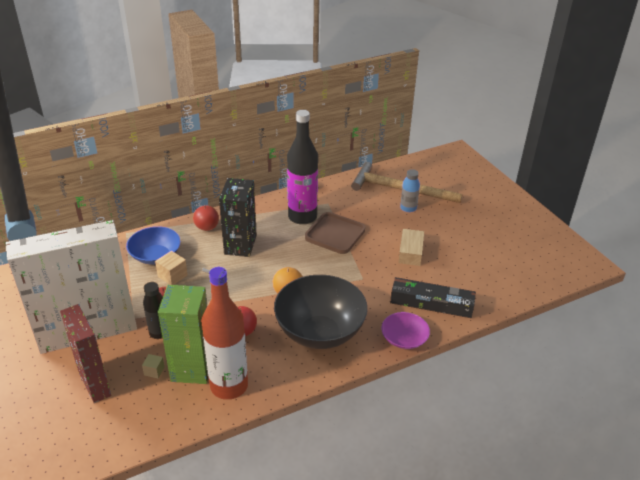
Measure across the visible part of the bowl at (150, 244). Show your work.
True size ≈ 11.7 cm
Opposite edges: (131, 255), (174, 232)
Size in pixels = √((174 - 131)² + (255 - 232)²) = 49 px
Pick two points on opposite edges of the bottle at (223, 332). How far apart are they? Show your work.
True size ≈ 7.4 cm
Opposite edges: (203, 334), (243, 331)
Size in pixels = √((243 - 203)² + (334 - 331)²) = 40 px
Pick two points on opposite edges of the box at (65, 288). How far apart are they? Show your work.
True size ≈ 19.9 cm
Opposite edges: (21, 298), (125, 275)
Size in pixels = √((125 - 21)² + (298 - 275)²) = 107 px
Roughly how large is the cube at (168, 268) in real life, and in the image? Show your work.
True size ≈ 7.3 cm
Opposite edges: (158, 276), (184, 259)
Size in pixels = √((184 - 158)² + (276 - 259)²) = 31 px
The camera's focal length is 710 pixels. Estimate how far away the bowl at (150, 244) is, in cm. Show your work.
Distance from the camera = focal length × true size / size in pixels = 710 × 11.7 / 49 = 169.5 cm
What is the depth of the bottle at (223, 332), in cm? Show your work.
Distance from the camera = focal length × true size / size in pixels = 710 × 7.4 / 40 = 131.3 cm
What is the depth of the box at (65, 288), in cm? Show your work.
Distance from the camera = focal length × true size / size in pixels = 710 × 19.9 / 107 = 132.0 cm
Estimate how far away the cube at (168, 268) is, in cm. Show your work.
Distance from the camera = focal length × true size / size in pixels = 710 × 7.3 / 31 = 167.2 cm
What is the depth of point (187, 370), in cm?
139.6
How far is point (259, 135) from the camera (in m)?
2.159
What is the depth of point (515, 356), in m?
2.684
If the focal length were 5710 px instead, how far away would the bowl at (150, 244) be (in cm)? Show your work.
Distance from the camera = focal length × true size / size in pixels = 5710 × 11.7 / 49 = 1363.4 cm
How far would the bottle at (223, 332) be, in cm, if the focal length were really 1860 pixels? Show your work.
Distance from the camera = focal length × true size / size in pixels = 1860 × 7.4 / 40 = 344.1 cm
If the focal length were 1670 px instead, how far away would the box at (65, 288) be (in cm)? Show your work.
Distance from the camera = focal length × true size / size in pixels = 1670 × 19.9 / 107 = 310.6 cm
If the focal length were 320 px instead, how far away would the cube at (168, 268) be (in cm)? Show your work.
Distance from the camera = focal length × true size / size in pixels = 320 × 7.3 / 31 = 75.4 cm
